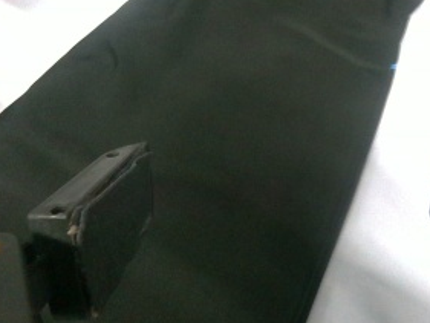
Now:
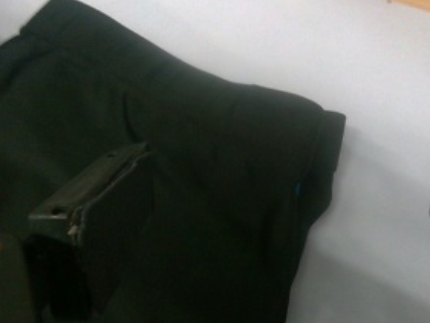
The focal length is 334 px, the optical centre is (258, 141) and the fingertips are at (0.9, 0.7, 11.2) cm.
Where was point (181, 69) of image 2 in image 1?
out of view
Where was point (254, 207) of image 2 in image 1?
out of view
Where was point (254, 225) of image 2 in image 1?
[378, 0]
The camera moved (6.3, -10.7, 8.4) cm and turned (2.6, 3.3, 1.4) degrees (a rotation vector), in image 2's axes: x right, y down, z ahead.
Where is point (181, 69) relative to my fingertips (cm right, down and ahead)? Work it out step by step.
Match in image 1: out of view, so can't triangulate
Depth ≈ 16.1 cm
Right of the camera = (x - centre x) * depth / focal length = (181 - 258) * 16.1 / 334 = -3.7 cm
Down from the camera = (y - centre y) * depth / focal length = (69 - 141) * 16.1 / 334 = -3.5 cm
Offset = (right, down, depth) - fingertips = (-3.7, -3.5, 16.1) - (0.9, 0.7, 11.2) = (-4.6, -4.2, 4.9) cm
Is that point where the fingertips would close? no
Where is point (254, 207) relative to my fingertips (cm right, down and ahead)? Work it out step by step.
Match in image 1: out of view, so can't triangulate
Depth ≈ 12.2 cm
Right of the camera = (x - centre x) * depth / focal length = (254 - 258) * 12.2 / 334 = -0.1 cm
Down from the camera = (y - centre y) * depth / focal length = (207 - 141) * 12.2 / 334 = 2.4 cm
Offset = (right, down, depth) - fingertips = (-0.1, 2.4, 12.2) - (0.9, 0.7, 11.2) = (-1.0, 1.7, 1.0) cm
Is that point where the fingertips would close? no
